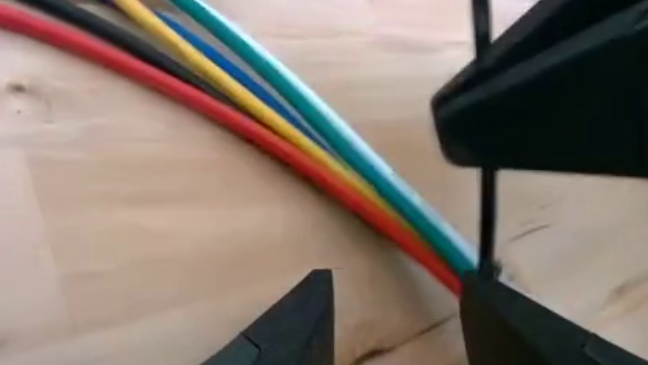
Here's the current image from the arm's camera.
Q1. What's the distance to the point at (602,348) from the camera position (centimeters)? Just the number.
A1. 6.6

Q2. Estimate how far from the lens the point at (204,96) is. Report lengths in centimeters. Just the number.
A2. 12.1

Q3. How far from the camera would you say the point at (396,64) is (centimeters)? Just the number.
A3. 17.1

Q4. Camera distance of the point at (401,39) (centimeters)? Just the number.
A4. 18.0

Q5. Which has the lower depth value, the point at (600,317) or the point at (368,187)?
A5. point at (368,187)

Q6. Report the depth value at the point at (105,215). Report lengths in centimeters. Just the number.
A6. 9.9

